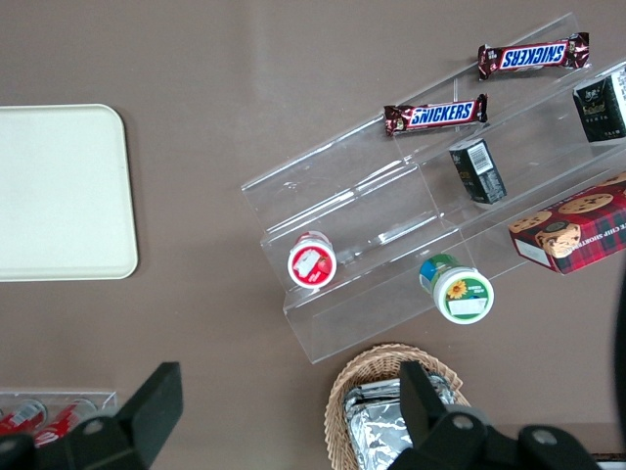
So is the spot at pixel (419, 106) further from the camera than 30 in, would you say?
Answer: nope
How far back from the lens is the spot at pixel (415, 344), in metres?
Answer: 0.614 m
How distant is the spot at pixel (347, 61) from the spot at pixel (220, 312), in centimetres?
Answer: 41.7 cm
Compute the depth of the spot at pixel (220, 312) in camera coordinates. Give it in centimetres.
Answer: 60.6 cm
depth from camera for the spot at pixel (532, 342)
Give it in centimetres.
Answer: 60.8 cm
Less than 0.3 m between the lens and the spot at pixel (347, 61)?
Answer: nope
